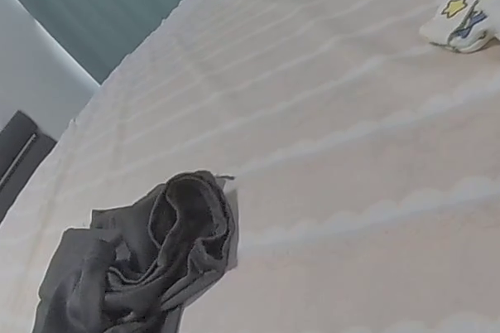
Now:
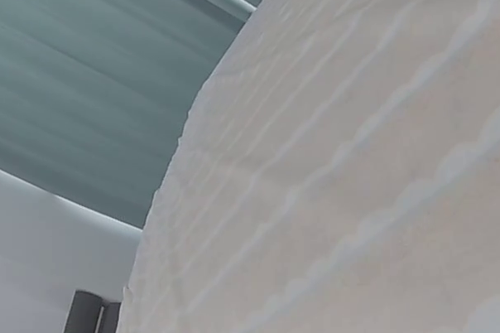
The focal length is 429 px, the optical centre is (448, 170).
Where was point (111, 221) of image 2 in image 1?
[74, 64]
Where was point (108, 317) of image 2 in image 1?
[37, 146]
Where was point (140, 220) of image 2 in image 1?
[102, 73]
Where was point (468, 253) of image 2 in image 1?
[257, 141]
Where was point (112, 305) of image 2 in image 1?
[45, 138]
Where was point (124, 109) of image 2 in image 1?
out of view
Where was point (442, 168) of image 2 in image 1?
[272, 107]
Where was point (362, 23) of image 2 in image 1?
[299, 14]
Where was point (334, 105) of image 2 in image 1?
[259, 56]
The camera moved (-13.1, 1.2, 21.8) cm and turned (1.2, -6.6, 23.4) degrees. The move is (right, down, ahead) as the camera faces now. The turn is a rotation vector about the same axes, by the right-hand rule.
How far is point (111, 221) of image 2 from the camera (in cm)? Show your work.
In image 1: (74, 64)
Lens distortion: too large to triangulate
Estimated depth ≈ 201.2 cm
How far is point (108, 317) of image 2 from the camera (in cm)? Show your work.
In image 1: (37, 146)
Lens distortion: too large to triangulate
Estimated depth ≈ 176.9 cm
